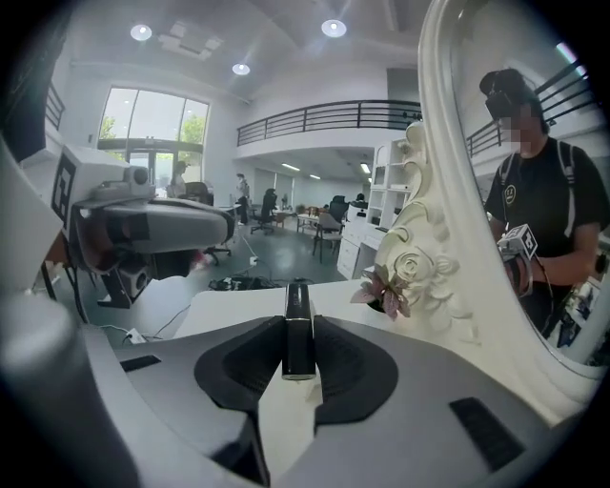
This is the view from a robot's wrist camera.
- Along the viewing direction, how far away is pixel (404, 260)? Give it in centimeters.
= 20.4
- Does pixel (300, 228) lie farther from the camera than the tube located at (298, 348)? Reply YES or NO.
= YES
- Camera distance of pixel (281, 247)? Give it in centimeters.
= 289.0
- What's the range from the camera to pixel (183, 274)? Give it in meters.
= 0.134
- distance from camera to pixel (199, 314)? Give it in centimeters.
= 27.9
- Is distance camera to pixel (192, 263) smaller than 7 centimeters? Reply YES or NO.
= NO
